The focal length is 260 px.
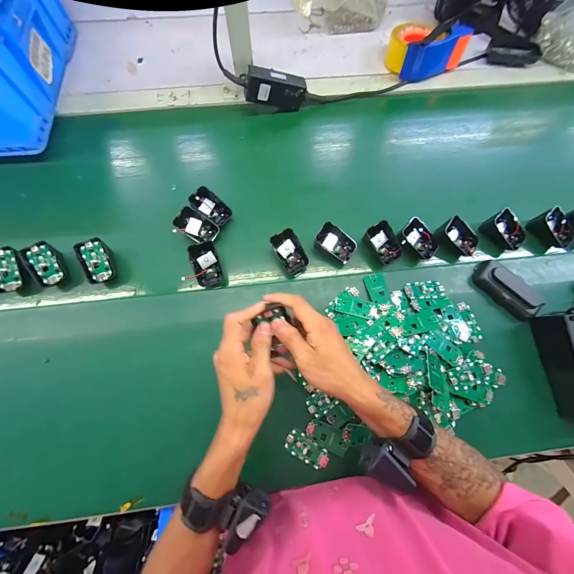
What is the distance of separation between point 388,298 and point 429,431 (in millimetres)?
194

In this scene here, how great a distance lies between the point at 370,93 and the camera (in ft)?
1.83

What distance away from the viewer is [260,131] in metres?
0.61

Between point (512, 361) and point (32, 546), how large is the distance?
933mm

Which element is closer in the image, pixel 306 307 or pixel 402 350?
pixel 306 307

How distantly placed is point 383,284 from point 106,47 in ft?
2.65

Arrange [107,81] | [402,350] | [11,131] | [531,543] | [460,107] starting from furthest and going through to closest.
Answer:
1. [460,107]
2. [107,81]
3. [11,131]
4. [402,350]
5. [531,543]

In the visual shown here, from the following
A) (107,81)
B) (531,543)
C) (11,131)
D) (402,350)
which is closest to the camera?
(531,543)

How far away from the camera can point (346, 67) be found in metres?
0.59

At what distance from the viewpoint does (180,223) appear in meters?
0.43

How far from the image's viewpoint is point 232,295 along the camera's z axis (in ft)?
1.37

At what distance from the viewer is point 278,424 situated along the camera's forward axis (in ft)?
1.25

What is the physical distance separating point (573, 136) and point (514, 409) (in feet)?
3.18

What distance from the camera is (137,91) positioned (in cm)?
55.5

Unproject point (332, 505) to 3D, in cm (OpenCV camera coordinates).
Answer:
(5.2, 25.2, 29.9)

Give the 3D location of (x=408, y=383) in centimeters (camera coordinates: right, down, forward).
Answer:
(17.4, 13.8, 37.1)

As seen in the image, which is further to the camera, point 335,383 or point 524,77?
point 524,77

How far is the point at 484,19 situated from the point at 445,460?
998 mm

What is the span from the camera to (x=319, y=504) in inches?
12.00

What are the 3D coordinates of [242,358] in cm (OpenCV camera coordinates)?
(-4.7, 7.6, 27.7)

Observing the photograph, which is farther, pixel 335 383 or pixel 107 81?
pixel 107 81

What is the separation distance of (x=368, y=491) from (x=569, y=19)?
978 millimetres

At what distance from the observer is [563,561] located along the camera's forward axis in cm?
20.6
